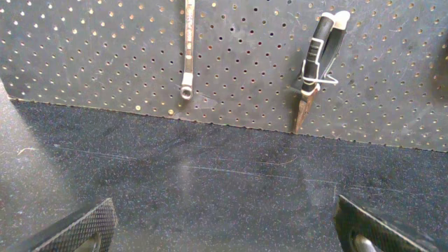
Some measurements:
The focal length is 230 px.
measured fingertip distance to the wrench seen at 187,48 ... 24.4 centimeters.
